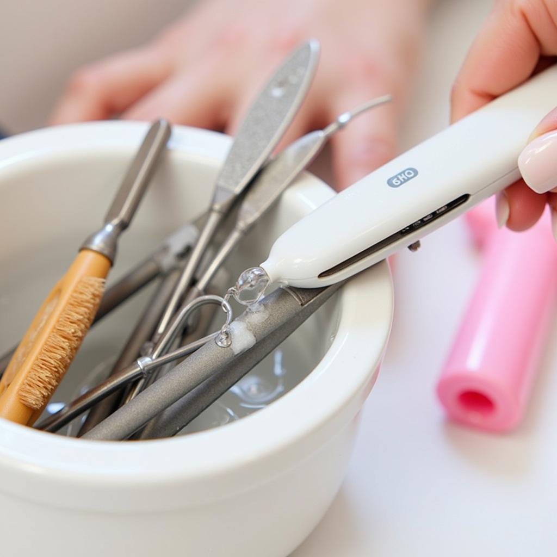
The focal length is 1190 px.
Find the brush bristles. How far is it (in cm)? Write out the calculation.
Position in the image: (62, 344)
Edge pixels: (28, 406), (97, 278)
Size in the image = √((97 − 28)² + (406 − 278)²) = 145 px
Actual size ≈ 4.0 cm
Distance = focal length × actual size / size in the image = 1190 × 4.0 / 145 = 32.8 cm
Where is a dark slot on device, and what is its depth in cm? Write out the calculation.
Position in the image: (397, 235)
Edge pixels: (319, 278), (468, 195)
Size in the image = √((468 − 319)² + (278 − 195)²) = 171 px
Actual size ≈ 4.6 cm
Distance = focal length × actual size / size in the image = 1190 × 4.6 / 171 = 32.0 cm
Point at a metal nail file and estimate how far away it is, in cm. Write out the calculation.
Position in the image: (252, 152)
Edge pixels: (156, 339), (311, 40)
Size in the image = √((311 − 156)² + (339 − 40)²) = 337 px
Actual size ≈ 10.5 cm
Distance = focal length × actual size / size in the image = 1190 × 10.5 / 337 = 37.1 cm
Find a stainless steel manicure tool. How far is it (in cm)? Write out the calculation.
Position in the image: (272, 192)
Edge pixels: (128, 401), (387, 94)
Size in the image = √((387 − 128)² + (401 − 94)²) = 402 px
Actual size ≈ 12.3 cm
Distance = focal length × actual size / size in the image = 1190 × 12.3 / 402 = 36.4 cm
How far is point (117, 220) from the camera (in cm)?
36.0
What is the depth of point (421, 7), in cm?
53.5
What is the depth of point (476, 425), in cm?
39.2
